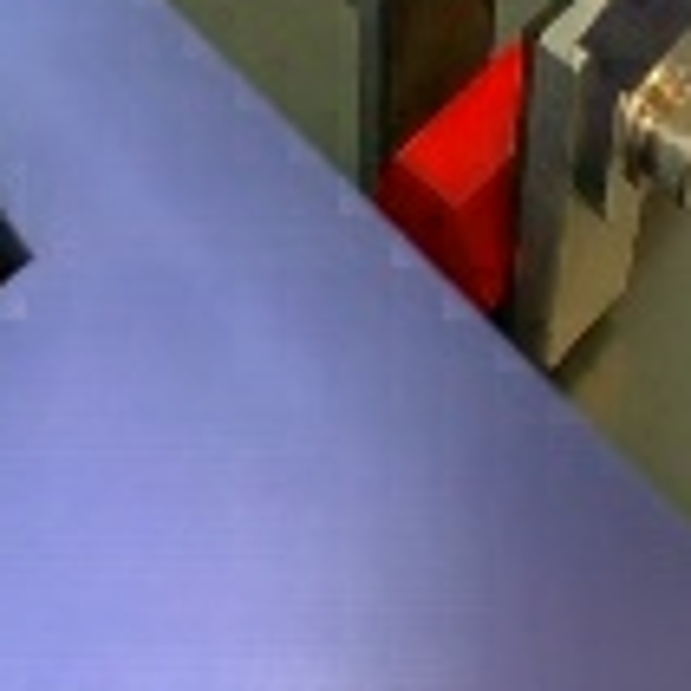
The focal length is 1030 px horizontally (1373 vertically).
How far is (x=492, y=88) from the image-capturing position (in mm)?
149

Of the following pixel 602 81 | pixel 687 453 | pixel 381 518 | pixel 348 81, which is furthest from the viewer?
pixel 348 81

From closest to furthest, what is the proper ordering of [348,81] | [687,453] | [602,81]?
[602,81] < [687,453] < [348,81]

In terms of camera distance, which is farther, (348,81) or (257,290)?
(348,81)

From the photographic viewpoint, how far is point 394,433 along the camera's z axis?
77 millimetres

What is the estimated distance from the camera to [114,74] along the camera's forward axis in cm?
9.9

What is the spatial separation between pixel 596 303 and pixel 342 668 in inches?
3.38

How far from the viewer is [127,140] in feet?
0.31

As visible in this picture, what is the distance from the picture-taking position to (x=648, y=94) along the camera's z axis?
0.380 feet

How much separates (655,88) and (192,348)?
62mm

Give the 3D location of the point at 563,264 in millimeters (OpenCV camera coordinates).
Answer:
(28, -8, 131)

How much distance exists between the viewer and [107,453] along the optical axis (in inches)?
3.09

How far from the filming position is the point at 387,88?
147 mm

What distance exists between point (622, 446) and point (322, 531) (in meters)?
0.08

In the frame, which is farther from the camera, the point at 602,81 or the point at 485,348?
the point at 602,81

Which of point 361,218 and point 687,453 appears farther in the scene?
point 687,453

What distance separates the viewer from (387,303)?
0.08 meters

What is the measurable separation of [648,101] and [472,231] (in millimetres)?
33

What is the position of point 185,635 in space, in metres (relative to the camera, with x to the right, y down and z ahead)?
(-0.011, 0.015, 0.070)

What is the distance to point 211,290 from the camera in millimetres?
85

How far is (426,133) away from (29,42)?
0.06m

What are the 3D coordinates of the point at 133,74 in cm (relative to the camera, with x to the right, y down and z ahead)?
(-2.0, -1.9, 9.9)
